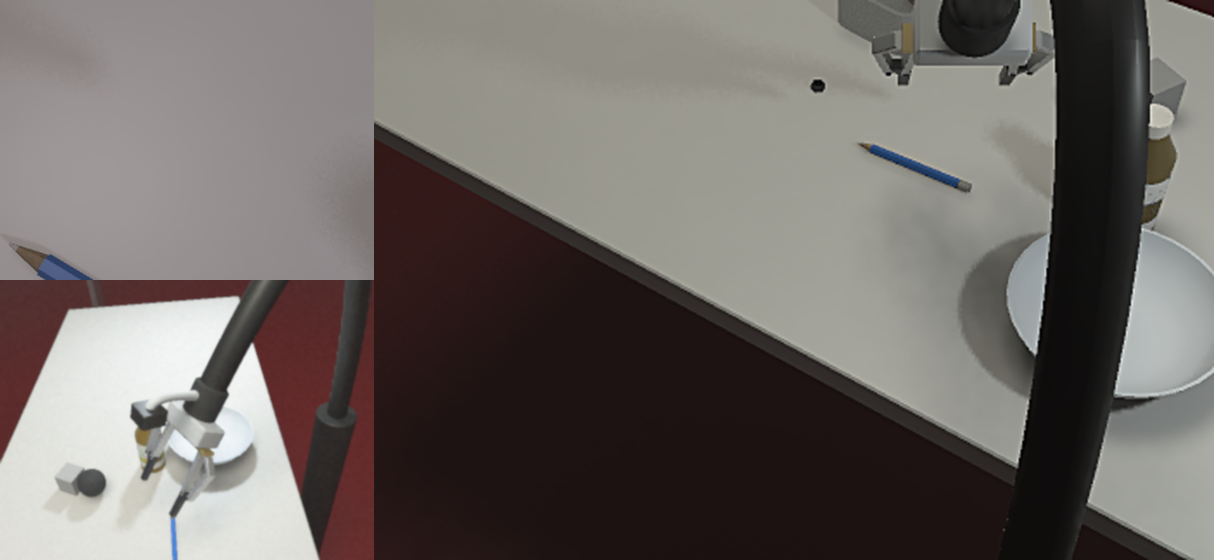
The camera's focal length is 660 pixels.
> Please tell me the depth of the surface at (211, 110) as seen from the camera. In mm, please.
291 millimetres
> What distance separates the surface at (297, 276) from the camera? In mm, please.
273 millimetres
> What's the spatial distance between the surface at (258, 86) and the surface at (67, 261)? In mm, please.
111 millimetres
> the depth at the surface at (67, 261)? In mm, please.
273 millimetres
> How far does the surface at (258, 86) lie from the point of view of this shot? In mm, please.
294 millimetres
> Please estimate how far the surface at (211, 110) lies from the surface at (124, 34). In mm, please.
53 millimetres
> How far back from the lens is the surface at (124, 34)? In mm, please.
299 millimetres
